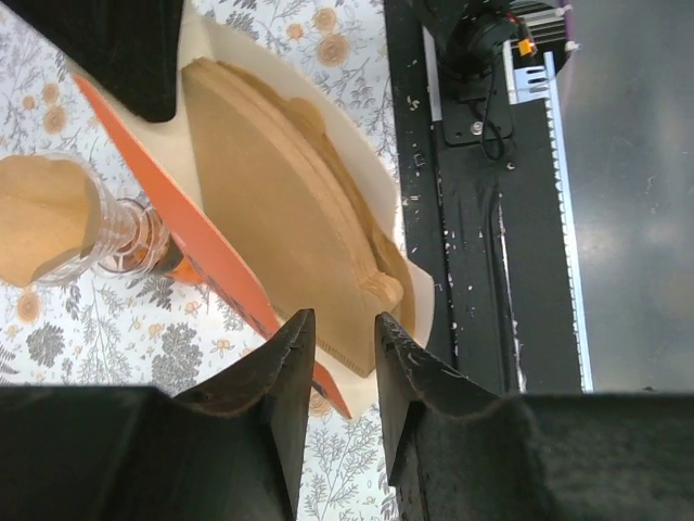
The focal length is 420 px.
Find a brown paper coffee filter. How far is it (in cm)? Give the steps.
Pixel: (49, 195)
Edge pixels: (49, 159), (49, 270)
Apparent size = 270 − 159 = 111 px
True size ≈ 8.0 cm
Distance = focal length × true size ÷ apparent size = 420 × 8.0 ÷ 111 = 30.3 cm
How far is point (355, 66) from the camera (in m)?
0.492
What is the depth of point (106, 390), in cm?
3.4
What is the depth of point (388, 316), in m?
0.134
